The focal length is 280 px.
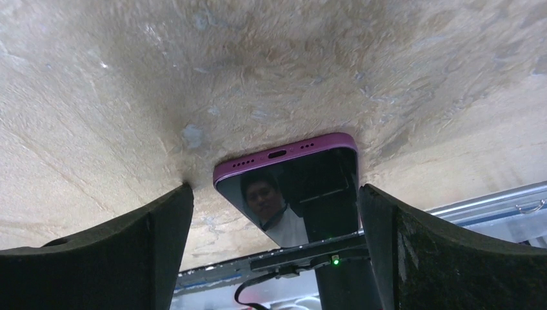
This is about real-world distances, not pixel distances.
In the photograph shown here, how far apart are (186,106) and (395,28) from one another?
0.234ft

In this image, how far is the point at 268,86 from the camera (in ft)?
0.313

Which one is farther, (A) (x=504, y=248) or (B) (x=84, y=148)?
(B) (x=84, y=148)

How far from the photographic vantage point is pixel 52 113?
0.092 m

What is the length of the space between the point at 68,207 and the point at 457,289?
0.179 m

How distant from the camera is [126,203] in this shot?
15.6 centimetres

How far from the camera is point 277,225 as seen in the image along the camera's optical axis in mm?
198

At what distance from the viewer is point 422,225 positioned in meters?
0.087

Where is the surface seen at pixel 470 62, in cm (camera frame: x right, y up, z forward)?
(6.8, 3.5, 9.9)

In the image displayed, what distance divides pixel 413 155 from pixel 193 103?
0.120m

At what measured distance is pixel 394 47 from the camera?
0.088 m

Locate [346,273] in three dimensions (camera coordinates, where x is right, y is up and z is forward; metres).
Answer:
(0.068, -0.114, 0.281)

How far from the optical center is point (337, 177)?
147mm

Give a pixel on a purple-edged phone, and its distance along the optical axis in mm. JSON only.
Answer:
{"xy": [290, 187], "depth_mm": 149}

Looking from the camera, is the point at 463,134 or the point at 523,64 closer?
the point at 523,64

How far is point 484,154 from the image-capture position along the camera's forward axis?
16.7 cm

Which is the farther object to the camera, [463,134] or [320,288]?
[320,288]

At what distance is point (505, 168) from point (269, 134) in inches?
7.07
